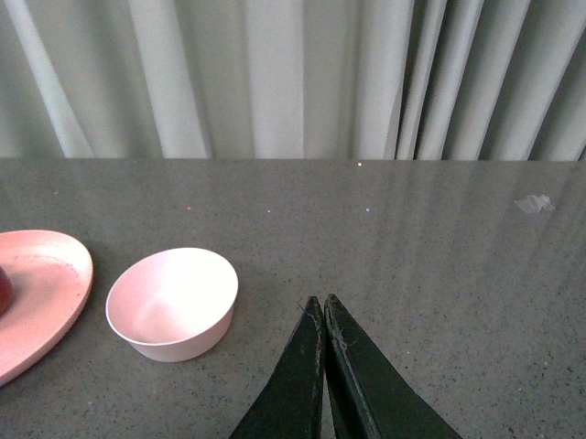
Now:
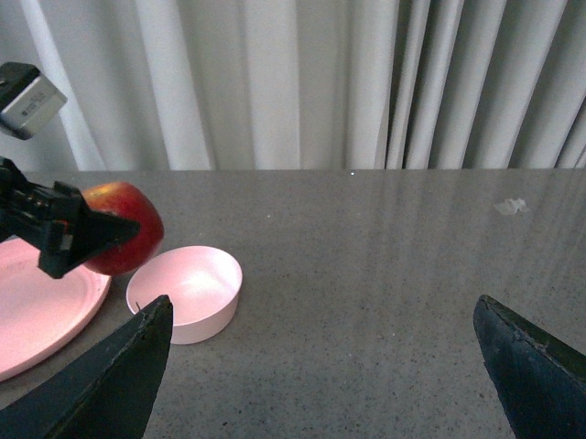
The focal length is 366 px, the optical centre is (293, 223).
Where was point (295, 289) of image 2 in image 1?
[297, 297]
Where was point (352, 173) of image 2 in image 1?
[359, 164]
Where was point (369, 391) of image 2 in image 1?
hidden
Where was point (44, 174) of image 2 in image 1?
[27, 160]
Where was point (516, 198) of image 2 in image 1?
[540, 195]
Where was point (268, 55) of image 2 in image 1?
[270, 32]
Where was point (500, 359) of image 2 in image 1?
on the gripper
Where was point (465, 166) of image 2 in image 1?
[482, 158]
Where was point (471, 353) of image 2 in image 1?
[496, 376]
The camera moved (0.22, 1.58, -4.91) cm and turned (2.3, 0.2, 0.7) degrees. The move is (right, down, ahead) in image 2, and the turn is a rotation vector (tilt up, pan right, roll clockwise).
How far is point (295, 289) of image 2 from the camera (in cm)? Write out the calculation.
Same point in image 1: (297, 297)
Lens distortion: small
Corrected for the turn = (297, 297) rotated by (-2.3, -0.2, -0.7) degrees = (297, 312)
Disparity in y = 312 - 289 = 23 px
Pixels from centre = 312 - 223 = 89 px
Depth = (focal length * move down - pixels from centre * move ahead) / disparity = (366 * 1.58 - 89 * (-4.91)) / 23 = (578.28 - (-436.99)) / 23 = 1015.27 / 23 = 44.1 cm
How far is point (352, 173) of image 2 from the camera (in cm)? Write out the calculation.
Same point in image 1: (359, 164)
Lens distortion: small
Corrected for the turn = (359, 164) rotated by (-2.3, -0.2, -0.7) degrees = (357, 178)
Disparity in x = 357 - 352 = 5 px, too small to triangulate
Depth ~ 72.4 cm
